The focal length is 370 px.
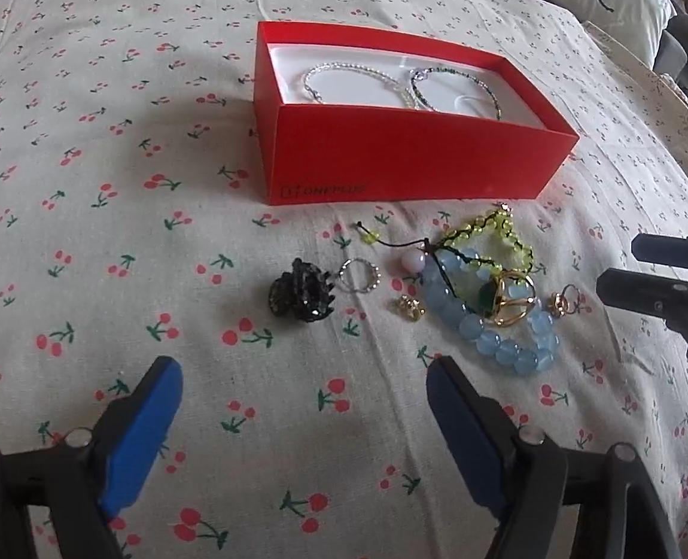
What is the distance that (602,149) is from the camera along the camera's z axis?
285 millimetres

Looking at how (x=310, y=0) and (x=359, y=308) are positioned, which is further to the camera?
(x=310, y=0)

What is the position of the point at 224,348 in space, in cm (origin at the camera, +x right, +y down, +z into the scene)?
(-4.4, 2.6, 12.9)

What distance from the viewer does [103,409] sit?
10.6 cm

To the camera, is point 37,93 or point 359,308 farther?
point 37,93

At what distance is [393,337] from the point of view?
0.485 feet

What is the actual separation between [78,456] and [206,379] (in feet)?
0.218

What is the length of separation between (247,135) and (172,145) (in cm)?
4.2

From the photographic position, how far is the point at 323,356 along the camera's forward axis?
13.7 cm

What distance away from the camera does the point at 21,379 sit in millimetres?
99

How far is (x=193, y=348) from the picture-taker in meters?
0.126

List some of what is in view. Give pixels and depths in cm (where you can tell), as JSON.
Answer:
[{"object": "gold ring", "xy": [511, 301]}, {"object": "silver ring", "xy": [358, 275]}, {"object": "blue bead bracelet", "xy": [504, 343]}, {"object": "red box", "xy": [408, 165], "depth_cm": 16.7}, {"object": "green cord bracelet", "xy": [490, 233]}]

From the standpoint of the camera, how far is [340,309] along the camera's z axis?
0.489 feet

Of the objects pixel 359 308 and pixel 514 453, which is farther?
pixel 359 308

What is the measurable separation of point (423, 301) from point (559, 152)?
0.127 metres

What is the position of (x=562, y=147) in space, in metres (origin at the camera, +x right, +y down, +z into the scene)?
(0.131, -0.075, 0.180)

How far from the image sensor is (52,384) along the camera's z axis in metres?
0.103
